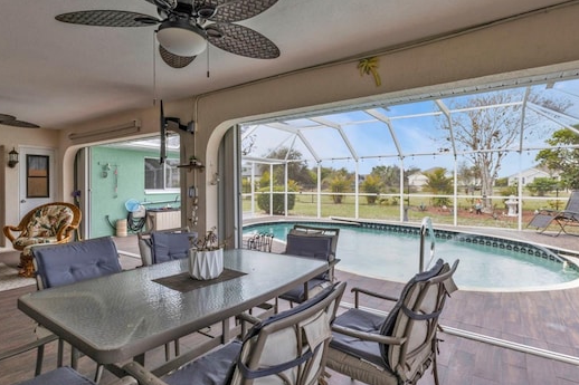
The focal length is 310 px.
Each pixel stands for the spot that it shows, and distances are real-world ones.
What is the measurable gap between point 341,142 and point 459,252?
397 cm

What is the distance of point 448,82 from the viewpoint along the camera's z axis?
8.43 ft

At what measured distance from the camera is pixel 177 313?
1.44m

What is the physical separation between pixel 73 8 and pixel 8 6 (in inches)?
16.9

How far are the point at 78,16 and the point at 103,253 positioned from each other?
1.58m

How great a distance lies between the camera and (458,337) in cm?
279

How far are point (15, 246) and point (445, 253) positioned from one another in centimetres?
786

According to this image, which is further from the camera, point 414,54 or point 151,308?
point 414,54

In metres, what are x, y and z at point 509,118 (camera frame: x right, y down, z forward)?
(4.49, -1.51, 6.64)

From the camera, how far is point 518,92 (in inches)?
224

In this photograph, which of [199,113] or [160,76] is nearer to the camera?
[160,76]

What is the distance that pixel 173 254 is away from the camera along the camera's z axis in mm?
2893

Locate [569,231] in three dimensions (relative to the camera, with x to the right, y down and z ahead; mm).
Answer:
(5316, 751, 6172)

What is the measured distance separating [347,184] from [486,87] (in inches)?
258

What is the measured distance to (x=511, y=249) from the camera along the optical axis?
675 centimetres

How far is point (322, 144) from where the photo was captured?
923 centimetres

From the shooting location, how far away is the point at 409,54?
8.98ft

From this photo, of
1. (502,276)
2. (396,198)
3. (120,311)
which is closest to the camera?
(120,311)

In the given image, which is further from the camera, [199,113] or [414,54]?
[199,113]

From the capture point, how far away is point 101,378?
6.73ft

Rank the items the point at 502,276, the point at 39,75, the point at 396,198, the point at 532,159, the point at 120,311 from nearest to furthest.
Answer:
the point at 120,311 → the point at 39,75 → the point at 502,276 → the point at 532,159 → the point at 396,198

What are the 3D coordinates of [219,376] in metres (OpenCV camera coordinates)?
(-0.32, 0.84, 1.40)

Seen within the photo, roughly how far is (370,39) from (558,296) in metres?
3.61
